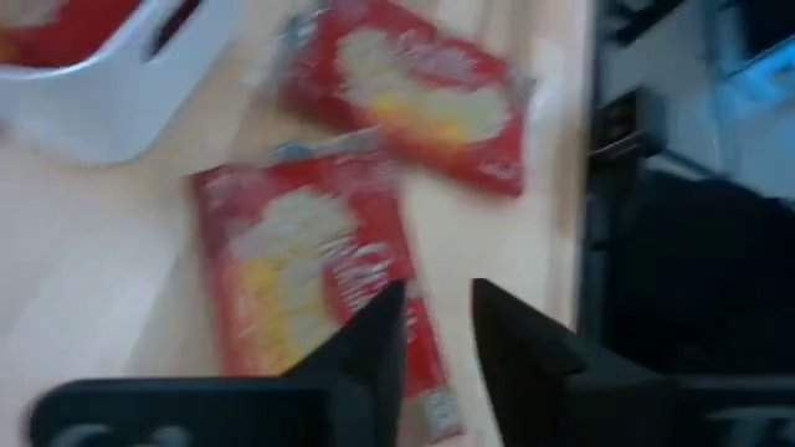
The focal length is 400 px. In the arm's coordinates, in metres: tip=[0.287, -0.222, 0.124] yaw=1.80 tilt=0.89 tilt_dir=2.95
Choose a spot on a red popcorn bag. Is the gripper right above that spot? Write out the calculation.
Red popcorn bag: pixel (374, 70)
Going straight down, the gripper lands at: (305, 359)
Offset right in the image ≈ 0.016 m
Offset up in the image ≈ 0.178 m
Image right, in the arm's axes = (cos(yaw), sin(yaw)) = (cos(1.80), sin(1.80)) = (-0.227, 0.974)
Image up, in the arm's axes = (-sin(yaw), cos(yaw)) = (-0.974, -0.227)
Move = offset right × image right + offset up × image up = 0.016 × (-0.227, 0.974) + 0.178 × (-0.974, -0.227) = (-0.177, -0.025) m
Goal = tip + move = (0.287, -0.222) + (-0.177, -0.025) = (0.110, -0.247) m
Length of the move = √((-0.177)² + (-0.025)²) = 0.179 m
Lined up (within 0.02 m)? 0.179 ≥ 0.02, so no
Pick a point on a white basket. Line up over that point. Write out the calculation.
White basket: pixel (95, 107)
Going straight down, the gripper lands at: (305, 359)
Offset right in the image ≈ -0.113 m
Offset up in the image ≈ 0.086 m
Image right, in the arm's axes = (cos(yaw), sin(yaw)) = (cos(1.80), sin(1.80)) = (-0.227, 0.974)
Image up, in the arm's axes = (-sin(yaw), cos(yaw)) = (-0.974, -0.227)
Move = offset right × image right + offset up × image up = -0.113 × (-0.227, 0.974) + 0.086 × (-0.974, -0.227) = (-0.058, -0.130) m
Goal = tip + move = (0.287, -0.222) + (-0.058, -0.130) = (0.229, -0.352) m
Length of the move = √((-0.058)² + (-0.130)²) = 0.142 m
Lined up before the move (within 0.02 m)? 0.142 ≥ 0.02, so no
